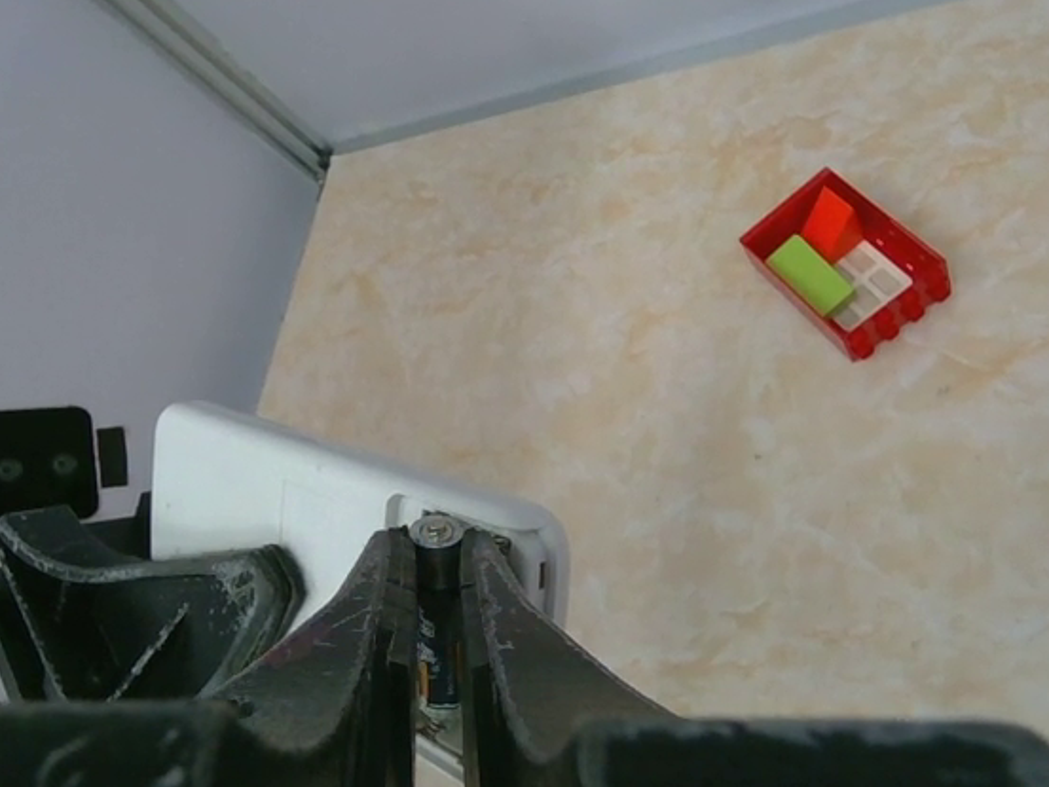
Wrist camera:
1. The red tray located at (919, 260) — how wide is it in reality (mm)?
103
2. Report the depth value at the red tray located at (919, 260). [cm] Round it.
45
